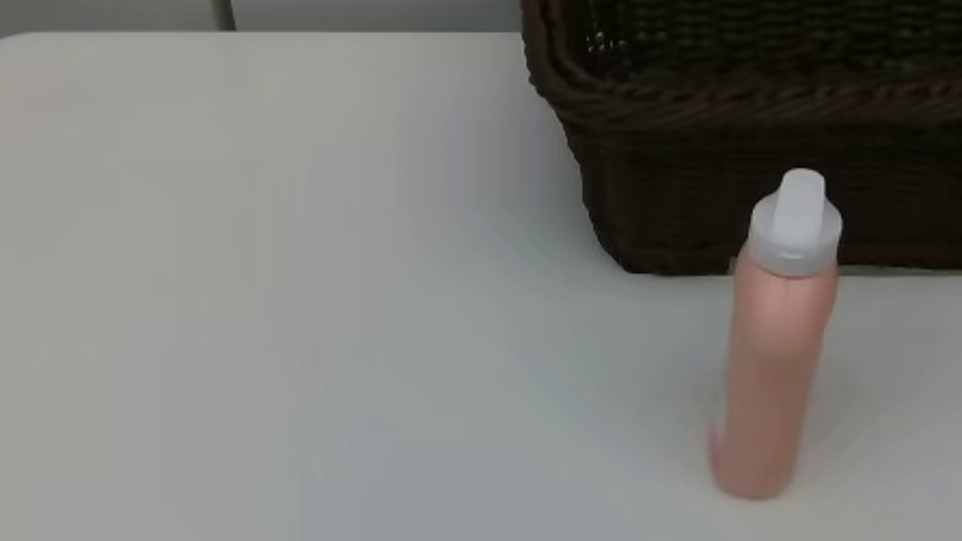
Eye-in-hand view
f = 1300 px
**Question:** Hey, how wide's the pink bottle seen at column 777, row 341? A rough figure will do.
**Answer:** 28 mm

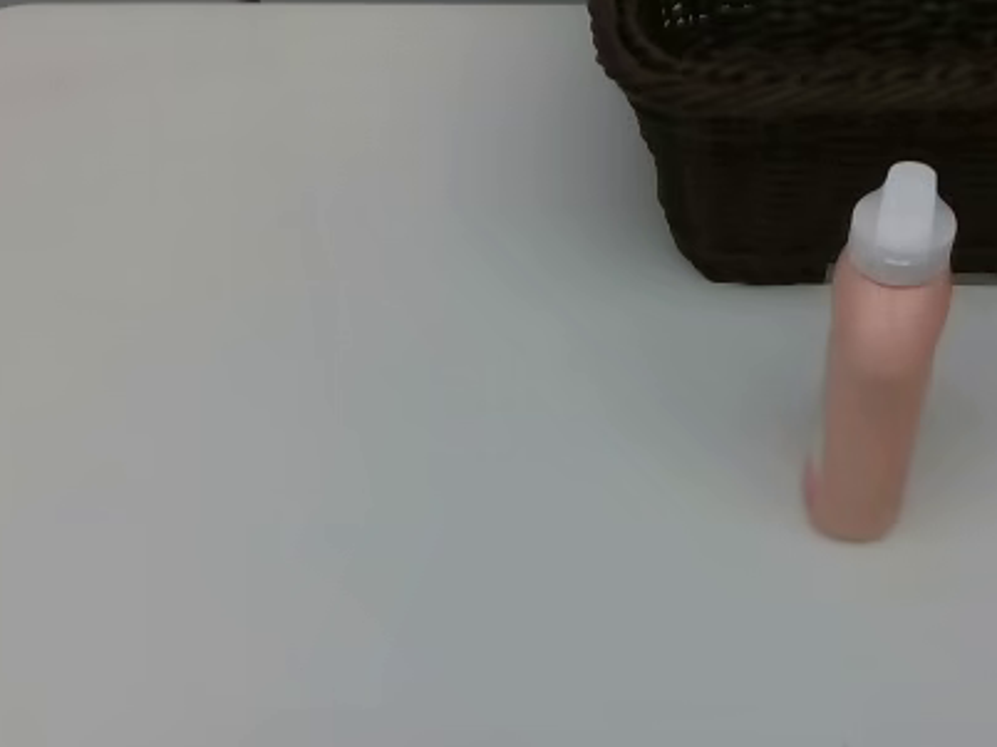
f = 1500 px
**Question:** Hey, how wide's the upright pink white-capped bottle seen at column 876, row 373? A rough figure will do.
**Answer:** 29 mm

